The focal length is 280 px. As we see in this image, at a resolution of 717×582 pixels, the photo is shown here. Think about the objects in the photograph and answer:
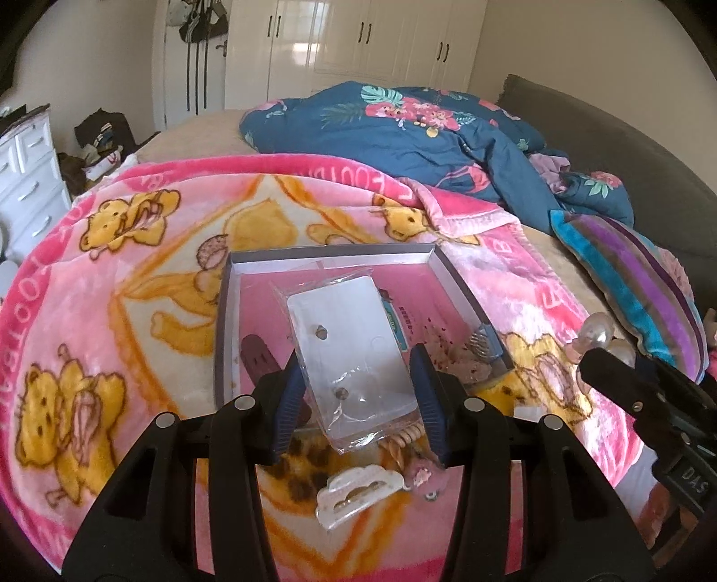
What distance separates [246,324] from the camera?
298 mm

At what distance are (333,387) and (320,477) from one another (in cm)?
15.8

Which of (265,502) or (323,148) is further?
(323,148)

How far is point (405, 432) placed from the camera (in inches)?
8.89

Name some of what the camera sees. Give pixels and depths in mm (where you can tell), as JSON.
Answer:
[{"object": "blue floral duvet", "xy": [403, 129], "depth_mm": 523}, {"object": "pink bear-print blanket", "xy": [135, 290], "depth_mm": 285}, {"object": "striped pillow", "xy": [636, 296]}, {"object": "white earring card", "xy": [353, 353], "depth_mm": 109}, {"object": "pink floor", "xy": [269, 298], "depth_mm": 330}]

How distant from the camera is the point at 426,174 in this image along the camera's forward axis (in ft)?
1.903

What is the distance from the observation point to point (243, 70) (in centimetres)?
170.2

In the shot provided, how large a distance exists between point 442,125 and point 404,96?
15.0 cm

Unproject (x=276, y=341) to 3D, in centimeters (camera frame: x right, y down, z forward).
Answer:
(-9.0, 6.2, 28.8)

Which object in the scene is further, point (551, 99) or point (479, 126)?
point (551, 99)

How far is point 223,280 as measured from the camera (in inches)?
11.55

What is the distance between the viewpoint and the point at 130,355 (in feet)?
0.741

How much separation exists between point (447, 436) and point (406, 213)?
470 mm

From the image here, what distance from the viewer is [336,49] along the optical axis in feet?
5.804

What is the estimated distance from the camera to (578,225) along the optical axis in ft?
1.796

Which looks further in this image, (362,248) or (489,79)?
(489,79)

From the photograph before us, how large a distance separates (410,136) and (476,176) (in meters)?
0.215

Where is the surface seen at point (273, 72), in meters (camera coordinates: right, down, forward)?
(-0.742, -1.866, 1.801)
